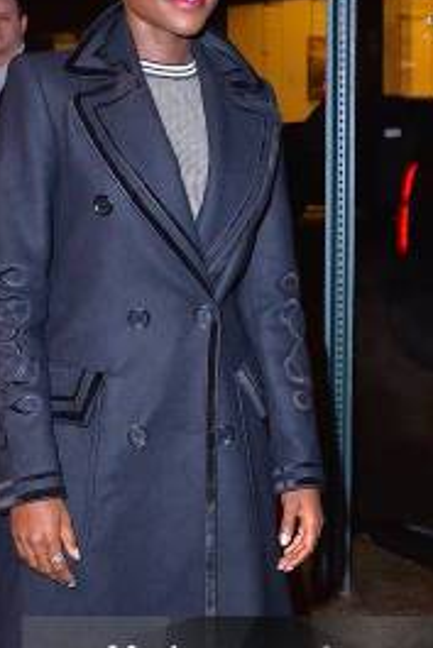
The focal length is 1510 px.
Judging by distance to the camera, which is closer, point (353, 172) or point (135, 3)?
point (135, 3)

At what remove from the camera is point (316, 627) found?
5373mm

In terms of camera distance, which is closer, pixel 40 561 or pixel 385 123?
pixel 40 561

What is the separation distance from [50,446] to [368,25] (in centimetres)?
2100

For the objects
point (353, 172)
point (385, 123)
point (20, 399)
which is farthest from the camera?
point (385, 123)

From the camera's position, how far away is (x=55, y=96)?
2678 millimetres

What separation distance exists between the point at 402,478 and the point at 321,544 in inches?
91.1

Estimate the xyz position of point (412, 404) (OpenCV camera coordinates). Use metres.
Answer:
(1.28, 0.53, 9.92)

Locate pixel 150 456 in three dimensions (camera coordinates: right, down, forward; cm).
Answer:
(-12, 24, 268)

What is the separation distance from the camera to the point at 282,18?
2611 cm

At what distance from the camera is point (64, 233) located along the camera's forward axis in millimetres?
2697

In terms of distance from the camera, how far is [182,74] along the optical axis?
282cm

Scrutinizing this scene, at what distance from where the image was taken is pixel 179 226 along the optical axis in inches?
105

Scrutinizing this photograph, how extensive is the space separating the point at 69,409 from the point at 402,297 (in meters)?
5.80

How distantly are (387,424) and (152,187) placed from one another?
6810mm

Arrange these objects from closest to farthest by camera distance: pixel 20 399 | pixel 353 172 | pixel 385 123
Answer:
pixel 20 399 → pixel 353 172 → pixel 385 123

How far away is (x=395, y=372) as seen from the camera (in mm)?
11026

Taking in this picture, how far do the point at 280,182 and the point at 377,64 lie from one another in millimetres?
20474

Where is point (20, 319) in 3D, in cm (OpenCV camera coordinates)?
(-34, -1, 262)

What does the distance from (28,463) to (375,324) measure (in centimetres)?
1082

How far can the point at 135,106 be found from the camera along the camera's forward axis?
2.70 meters

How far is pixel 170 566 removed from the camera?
2696mm
